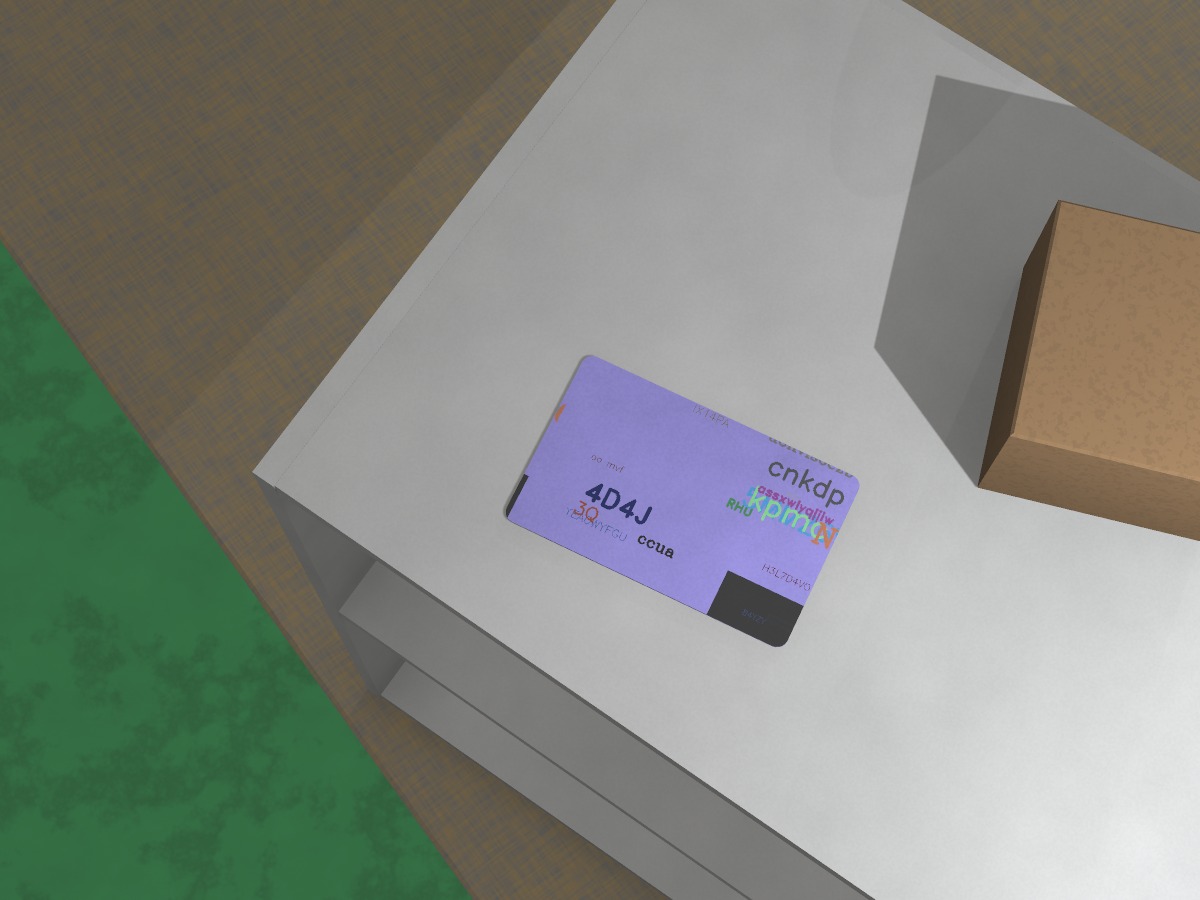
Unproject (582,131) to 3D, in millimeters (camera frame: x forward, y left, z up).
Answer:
(637, 5, 94)

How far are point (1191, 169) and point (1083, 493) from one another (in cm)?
45.2

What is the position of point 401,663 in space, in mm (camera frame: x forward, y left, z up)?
(913, 84, -90)

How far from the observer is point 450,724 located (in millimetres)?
910

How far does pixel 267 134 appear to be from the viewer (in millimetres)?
996

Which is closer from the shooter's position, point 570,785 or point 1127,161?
point 1127,161

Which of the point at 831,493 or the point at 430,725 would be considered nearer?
the point at 831,493

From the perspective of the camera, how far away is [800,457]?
1.992ft

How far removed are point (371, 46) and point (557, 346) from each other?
0.433 meters

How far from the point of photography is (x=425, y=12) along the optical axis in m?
1.015

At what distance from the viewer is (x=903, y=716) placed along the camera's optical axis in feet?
1.926

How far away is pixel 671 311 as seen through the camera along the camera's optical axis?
62.1 centimetres

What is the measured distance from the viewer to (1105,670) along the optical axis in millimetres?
591

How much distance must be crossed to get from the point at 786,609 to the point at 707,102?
0.507 feet

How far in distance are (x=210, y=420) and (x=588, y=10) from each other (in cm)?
26.2

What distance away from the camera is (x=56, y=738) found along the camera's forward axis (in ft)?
5.563

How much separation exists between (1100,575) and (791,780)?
104 millimetres

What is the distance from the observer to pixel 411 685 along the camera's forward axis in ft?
3.001

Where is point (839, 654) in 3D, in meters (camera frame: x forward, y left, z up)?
(0.592, -0.065, -0.056)

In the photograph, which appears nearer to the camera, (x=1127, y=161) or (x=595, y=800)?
(x=1127, y=161)

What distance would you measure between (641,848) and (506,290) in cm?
34.8
